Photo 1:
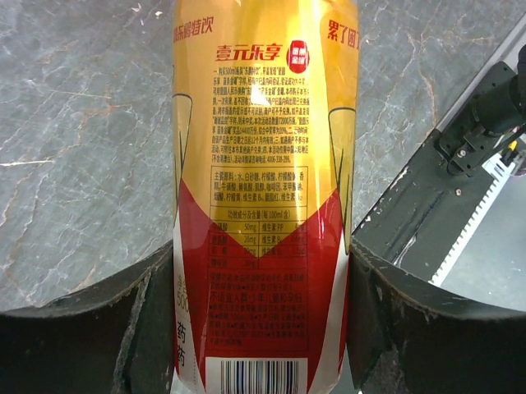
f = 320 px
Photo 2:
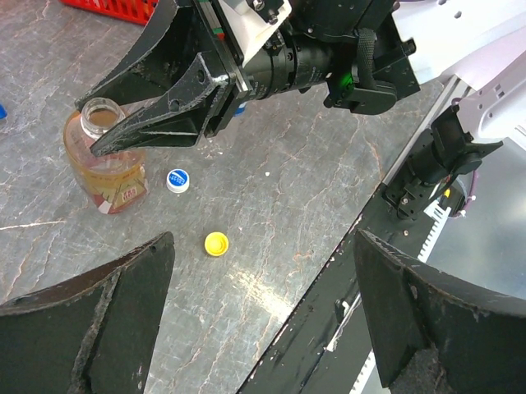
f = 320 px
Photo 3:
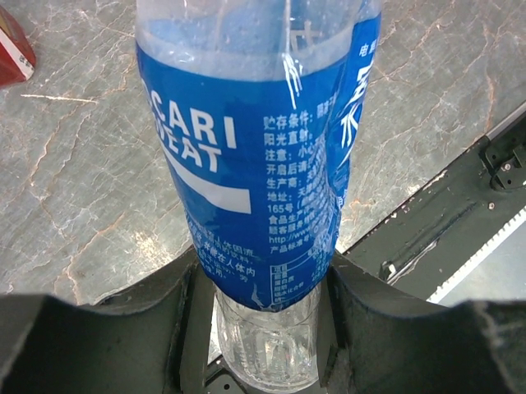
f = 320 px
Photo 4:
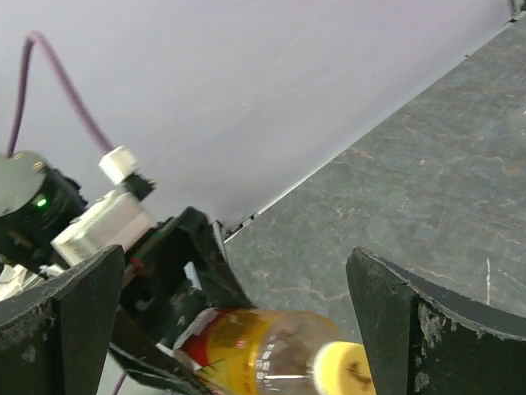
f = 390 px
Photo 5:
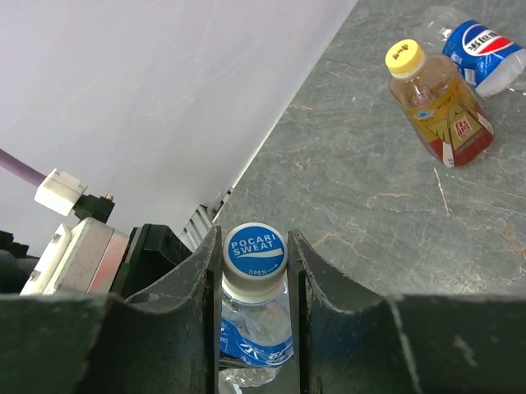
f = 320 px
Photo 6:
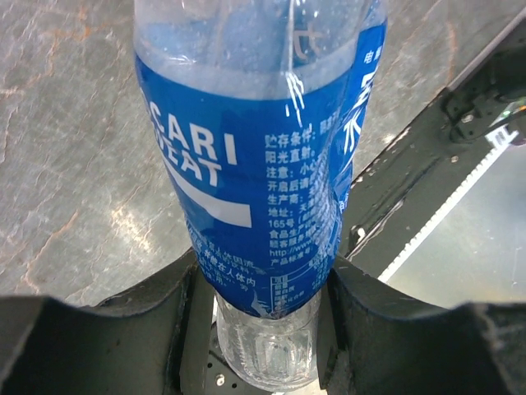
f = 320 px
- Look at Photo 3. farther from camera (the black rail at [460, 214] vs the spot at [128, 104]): The black rail at [460, 214].
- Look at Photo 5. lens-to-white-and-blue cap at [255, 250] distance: 14 cm.
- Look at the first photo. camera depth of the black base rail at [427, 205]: 42 cm.
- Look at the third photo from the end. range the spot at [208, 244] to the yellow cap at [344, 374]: 15 cm.
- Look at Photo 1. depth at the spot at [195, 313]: 10 cm.
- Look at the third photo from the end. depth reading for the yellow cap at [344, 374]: 19 cm.
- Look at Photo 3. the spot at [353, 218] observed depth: 38 cm.
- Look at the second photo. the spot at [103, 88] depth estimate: 23 cm.
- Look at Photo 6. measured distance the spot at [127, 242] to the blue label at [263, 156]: 31 cm.
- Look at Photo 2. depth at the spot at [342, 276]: 46 cm.
